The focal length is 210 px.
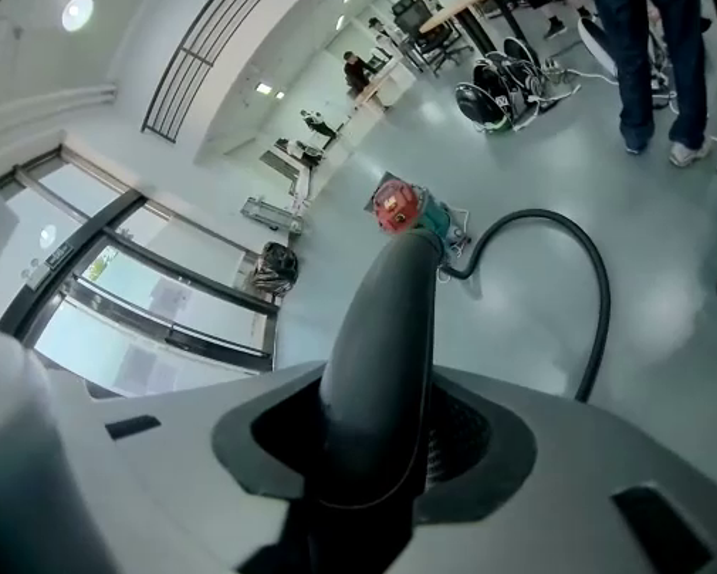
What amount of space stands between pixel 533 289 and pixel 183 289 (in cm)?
319.5

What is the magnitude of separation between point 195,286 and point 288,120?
23.848 ft

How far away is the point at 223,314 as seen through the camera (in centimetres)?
243.7

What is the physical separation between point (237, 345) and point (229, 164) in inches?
162.48

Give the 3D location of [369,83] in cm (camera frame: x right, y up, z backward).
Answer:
(17.2, 398.1, -312.0)

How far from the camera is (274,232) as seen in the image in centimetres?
372.4

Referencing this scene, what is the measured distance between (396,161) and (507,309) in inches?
76.43

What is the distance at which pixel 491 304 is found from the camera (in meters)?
0.86

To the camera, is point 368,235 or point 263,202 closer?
point 368,235

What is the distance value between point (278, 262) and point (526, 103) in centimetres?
315.5

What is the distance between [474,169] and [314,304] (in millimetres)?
1888

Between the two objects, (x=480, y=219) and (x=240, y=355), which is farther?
(x=240, y=355)

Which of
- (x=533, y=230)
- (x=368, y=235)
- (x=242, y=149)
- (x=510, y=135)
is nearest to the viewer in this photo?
(x=533, y=230)

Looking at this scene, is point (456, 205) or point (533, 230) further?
point (456, 205)

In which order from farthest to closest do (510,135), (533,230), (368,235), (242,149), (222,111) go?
(242,149) → (222,111) → (368,235) → (510,135) → (533,230)

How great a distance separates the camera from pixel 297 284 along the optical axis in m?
2.87

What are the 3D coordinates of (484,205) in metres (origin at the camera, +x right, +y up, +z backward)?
(0.712, 0.449, -1.033)

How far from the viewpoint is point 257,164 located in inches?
211.40

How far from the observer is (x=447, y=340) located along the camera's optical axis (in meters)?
0.98

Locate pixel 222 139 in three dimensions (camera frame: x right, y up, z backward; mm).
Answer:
(-3405, 3470, -4036)

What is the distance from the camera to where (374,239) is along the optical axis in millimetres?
1815

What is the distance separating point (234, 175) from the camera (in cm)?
389.7

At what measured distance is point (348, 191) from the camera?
281.9 centimetres
